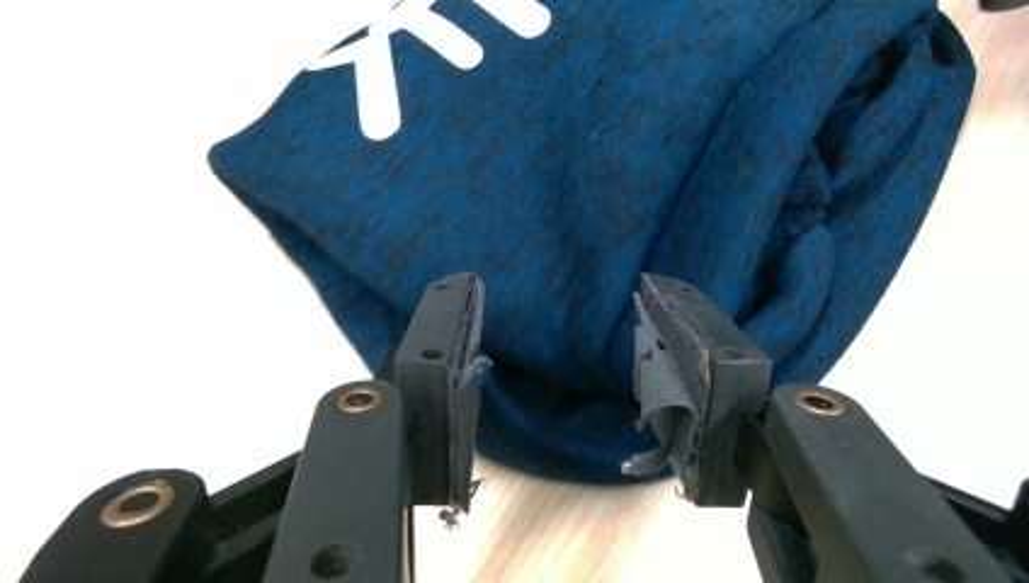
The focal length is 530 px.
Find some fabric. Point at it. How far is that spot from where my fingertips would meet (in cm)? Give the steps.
Where the fingertips would meet: pixel (559, 326), depth ≈ 11.4 cm
Fabric: pixel (547, 144), depth ≈ 14.2 cm
Forward = object depth - fingertip depth = 14.2 - 11.4 = 2.8 cm
Right of the fingertips ≈ -0.1 cm
Down from the fingertips ≈ -4.7 cm
Distance = √(forward² + right² + down²) = √(2.8² + (-0.1)² + (-4.7)²) = 5.5 cm
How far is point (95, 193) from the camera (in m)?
0.186
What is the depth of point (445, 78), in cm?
14.5
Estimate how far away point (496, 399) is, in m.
0.117
